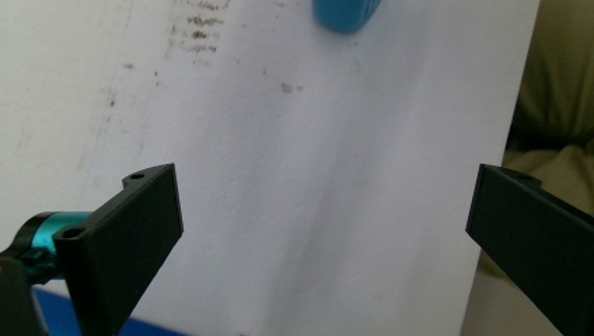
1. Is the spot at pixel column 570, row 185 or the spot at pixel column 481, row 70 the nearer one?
spot at pixel column 481, row 70
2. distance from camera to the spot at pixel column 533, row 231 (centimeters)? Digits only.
7.5
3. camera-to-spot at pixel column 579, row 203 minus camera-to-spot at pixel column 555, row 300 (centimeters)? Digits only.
24.5
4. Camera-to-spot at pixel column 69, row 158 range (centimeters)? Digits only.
23.6
